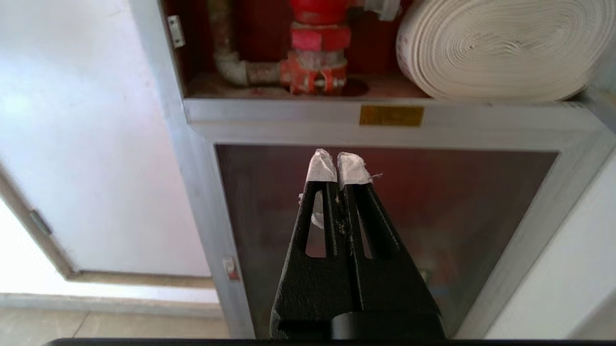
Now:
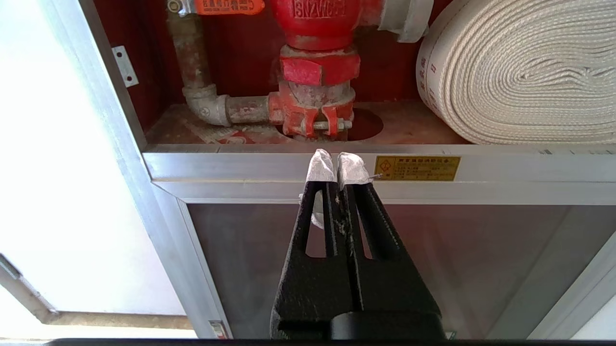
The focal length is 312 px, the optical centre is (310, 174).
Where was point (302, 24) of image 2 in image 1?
[308, 2]
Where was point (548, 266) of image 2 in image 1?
[500, 206]
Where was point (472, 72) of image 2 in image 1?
[433, 43]
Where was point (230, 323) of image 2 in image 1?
[240, 260]
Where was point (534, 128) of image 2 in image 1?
[482, 88]
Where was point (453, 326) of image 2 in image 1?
[428, 266]
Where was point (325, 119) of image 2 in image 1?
[323, 78]
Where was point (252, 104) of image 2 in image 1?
[267, 67]
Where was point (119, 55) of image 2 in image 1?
[172, 22]
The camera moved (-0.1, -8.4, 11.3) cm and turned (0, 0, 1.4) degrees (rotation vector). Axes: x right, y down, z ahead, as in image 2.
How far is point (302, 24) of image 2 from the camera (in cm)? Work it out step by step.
Match in image 1: (308, 2)
Lens distortion: small
With the camera's turn undone = (308, 2) rotated by (0, 0, -1.4) degrees = (304, 2)
Parallax in y = 2 − 24 = -22 px
Pixels from centre = 2 − 174 = -172 px
Depth = (focal length × move down − pixels from centre × move ahead) ÷ parallax = (312 × (-8.4) − (-172) × 11.3) ÷ (-22) = (-2620.8 − (-1943.6)) ÷ (-22) = -677.2 ÷ (-22) = 30.8 cm
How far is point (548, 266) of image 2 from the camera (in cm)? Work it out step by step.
Match in image 1: (500, 206)
Lens distortion: small
With the camera's turn undone = (500, 206) rotated by (0, 0, -1.4) degrees = (501, 201)
Parallax in y = 201 − 266 = -65 px
Pixels from centre = 201 − 174 = 27 px
Depth = (focal length × move down − pixels from centre × move ahead) ÷ parallax = (312 × (-8.4) − 27 × 11.3) ÷ (-65) = (-2620.8 − 305.1) ÷ (-65) = -2925.9 ÷ (-65) = 45.0 cm
